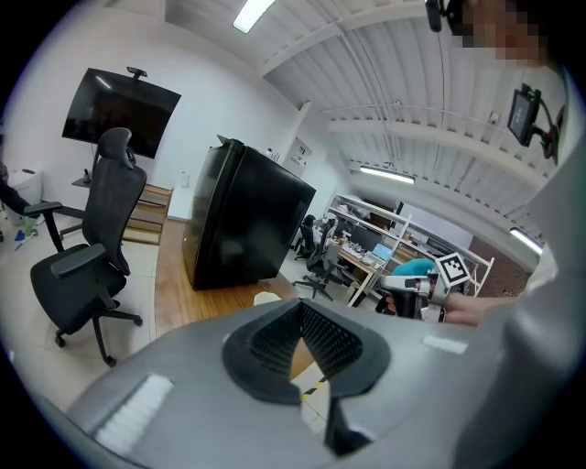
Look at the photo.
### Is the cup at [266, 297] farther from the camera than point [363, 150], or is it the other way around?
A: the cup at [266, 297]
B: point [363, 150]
B

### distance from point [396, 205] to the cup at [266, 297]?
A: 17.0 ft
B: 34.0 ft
A

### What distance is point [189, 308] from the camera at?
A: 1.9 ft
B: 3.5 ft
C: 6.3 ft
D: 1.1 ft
D

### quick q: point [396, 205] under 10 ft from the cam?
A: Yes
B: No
B

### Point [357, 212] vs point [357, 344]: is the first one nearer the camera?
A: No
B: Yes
A

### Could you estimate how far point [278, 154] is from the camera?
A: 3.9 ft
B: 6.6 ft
B

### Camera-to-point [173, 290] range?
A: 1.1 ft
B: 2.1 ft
A

